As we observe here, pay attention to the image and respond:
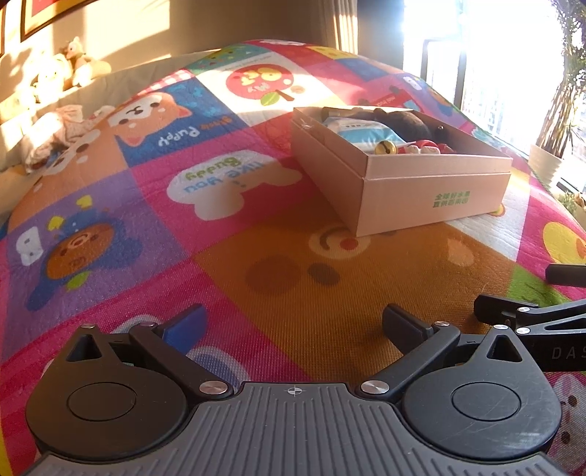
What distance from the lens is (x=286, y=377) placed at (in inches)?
4.94

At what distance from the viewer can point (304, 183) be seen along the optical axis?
0.949 feet

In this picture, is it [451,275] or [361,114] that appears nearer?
[451,275]

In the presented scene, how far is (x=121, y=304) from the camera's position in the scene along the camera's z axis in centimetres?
15.7

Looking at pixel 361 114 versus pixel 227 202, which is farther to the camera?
pixel 361 114

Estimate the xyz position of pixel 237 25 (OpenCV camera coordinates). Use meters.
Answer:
(-0.279, -1.066, 1.016)

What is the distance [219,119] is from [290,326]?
357mm

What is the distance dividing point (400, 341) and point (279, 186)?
212mm

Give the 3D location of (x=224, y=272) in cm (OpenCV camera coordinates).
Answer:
(-4.8, 2.1, 18.6)

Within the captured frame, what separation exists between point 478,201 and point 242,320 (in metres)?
0.245

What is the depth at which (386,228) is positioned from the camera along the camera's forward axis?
8.52 inches

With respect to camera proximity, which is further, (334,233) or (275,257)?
(334,233)

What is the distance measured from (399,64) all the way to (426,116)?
98.0 cm

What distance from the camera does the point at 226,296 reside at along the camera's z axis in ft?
0.552

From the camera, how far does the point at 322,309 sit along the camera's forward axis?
16.0 cm

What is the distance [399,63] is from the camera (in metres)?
1.004

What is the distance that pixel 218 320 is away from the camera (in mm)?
153

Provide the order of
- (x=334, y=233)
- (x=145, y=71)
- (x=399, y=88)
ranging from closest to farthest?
1. (x=334, y=233)
2. (x=399, y=88)
3. (x=145, y=71)

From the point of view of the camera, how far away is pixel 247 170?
0.322 meters

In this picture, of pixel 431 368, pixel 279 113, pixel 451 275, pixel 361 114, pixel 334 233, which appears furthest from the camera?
pixel 279 113

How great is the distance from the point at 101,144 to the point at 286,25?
48.14 inches

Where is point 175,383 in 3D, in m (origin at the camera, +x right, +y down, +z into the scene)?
(-0.030, 0.037, 0.059)

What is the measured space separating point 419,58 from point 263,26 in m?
2.626
